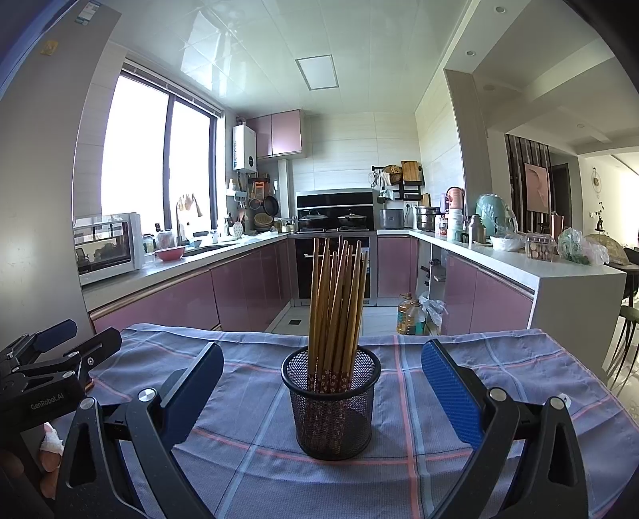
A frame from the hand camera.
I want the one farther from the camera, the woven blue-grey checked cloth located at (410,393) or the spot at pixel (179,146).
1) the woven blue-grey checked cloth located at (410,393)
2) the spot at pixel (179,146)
2) the spot at pixel (179,146)
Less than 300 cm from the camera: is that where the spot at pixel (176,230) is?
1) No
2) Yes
2) Yes
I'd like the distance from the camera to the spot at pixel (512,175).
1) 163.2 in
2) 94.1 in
2) 94.1 in
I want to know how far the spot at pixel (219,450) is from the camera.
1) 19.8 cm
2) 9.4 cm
1) 19.8 cm
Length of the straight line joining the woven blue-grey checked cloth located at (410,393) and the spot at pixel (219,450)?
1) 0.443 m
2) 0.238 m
2) 0.238 m
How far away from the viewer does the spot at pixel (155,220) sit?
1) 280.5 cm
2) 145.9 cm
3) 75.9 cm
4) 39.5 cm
2) 145.9 cm
